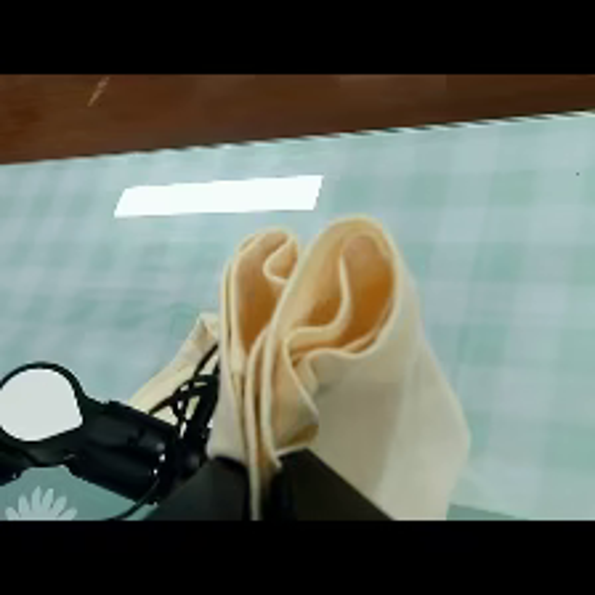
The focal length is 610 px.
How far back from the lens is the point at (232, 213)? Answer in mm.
Around 685 mm.

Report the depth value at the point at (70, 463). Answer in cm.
Approximately 47.1 cm.

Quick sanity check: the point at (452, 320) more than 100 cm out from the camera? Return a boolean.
False

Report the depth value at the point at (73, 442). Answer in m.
I'd say 0.463 m.

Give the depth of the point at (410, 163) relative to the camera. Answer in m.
About 0.610 m.

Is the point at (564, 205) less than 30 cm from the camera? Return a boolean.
False

